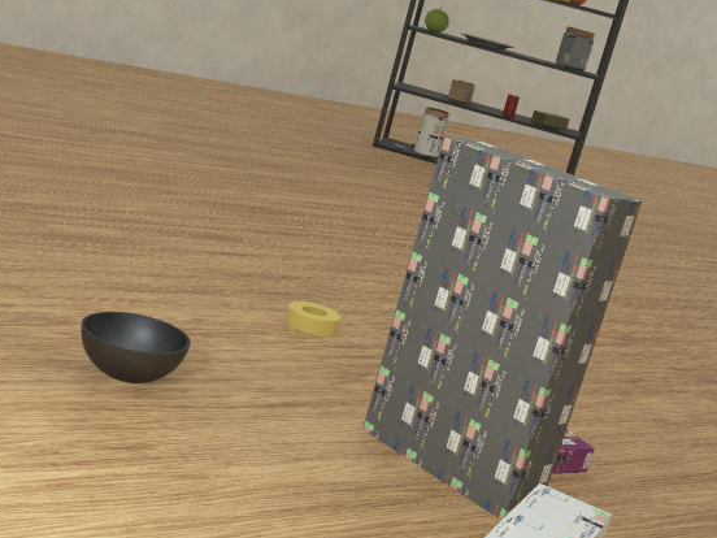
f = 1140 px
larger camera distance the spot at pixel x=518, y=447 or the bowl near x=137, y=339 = The bowl near x=137, y=339.
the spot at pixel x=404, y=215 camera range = 224.9 cm.
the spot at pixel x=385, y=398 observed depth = 111.8 cm.
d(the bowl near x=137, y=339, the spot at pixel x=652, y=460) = 58.3 cm.
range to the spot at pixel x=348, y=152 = 282.5 cm.
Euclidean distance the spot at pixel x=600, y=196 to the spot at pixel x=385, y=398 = 30.7 cm.
